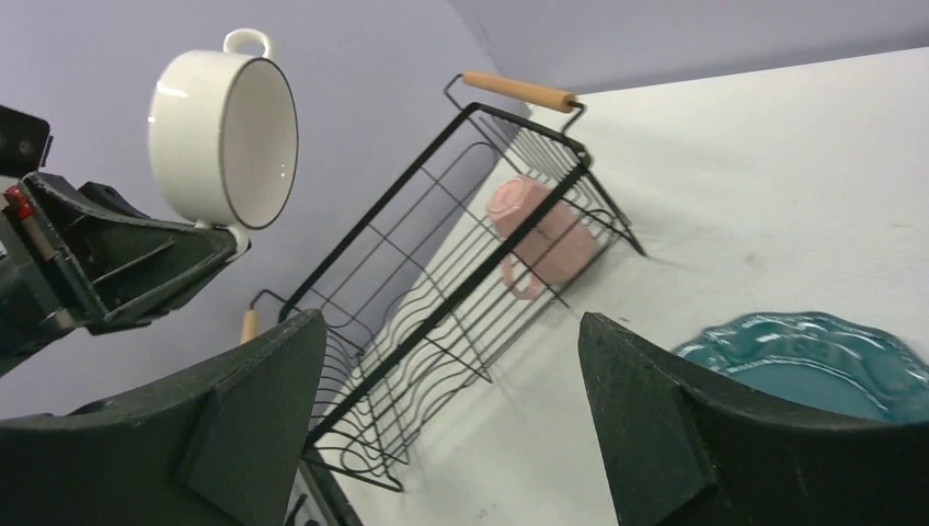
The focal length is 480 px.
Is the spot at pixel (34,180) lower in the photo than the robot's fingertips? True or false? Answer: false
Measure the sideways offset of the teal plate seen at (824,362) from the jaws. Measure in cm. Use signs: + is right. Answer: 26.5
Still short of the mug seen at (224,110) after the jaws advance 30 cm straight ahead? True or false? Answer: false
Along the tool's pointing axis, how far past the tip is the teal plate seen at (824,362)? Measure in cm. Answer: 8.0
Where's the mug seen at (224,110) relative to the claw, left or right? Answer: left
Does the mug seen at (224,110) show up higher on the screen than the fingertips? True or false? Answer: true
